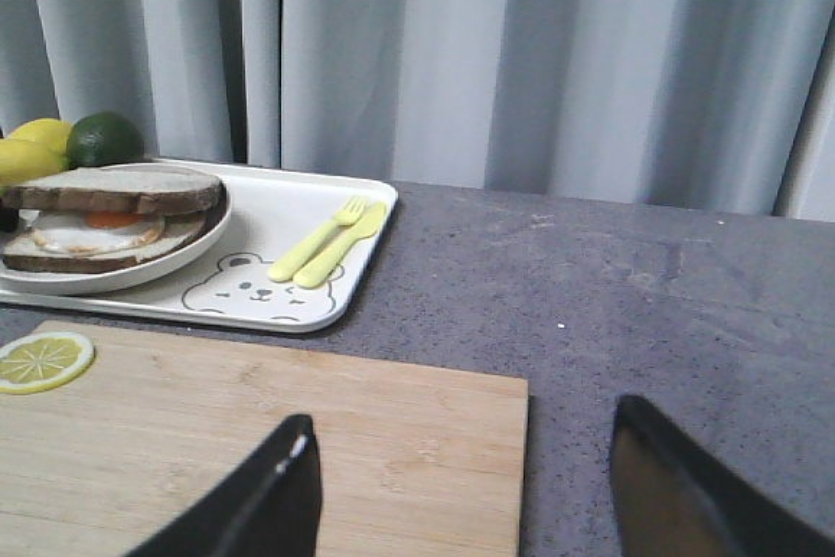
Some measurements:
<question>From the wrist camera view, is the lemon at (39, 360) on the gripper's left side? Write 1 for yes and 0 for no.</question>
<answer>1</answer>
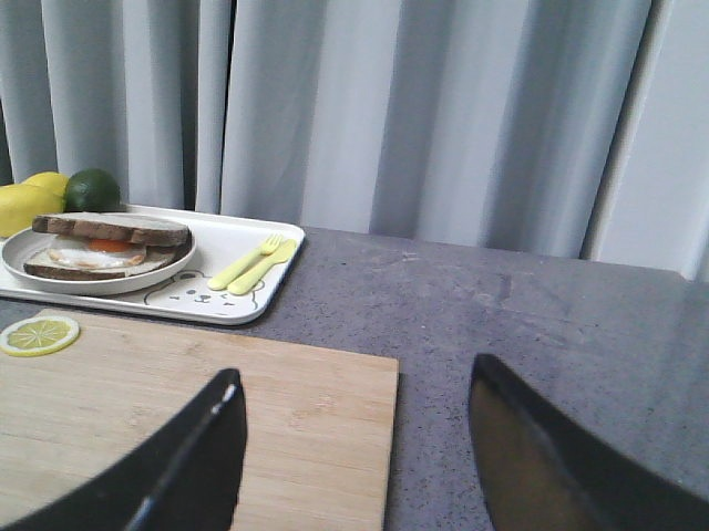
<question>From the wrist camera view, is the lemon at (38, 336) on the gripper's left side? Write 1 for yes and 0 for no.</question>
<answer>1</answer>
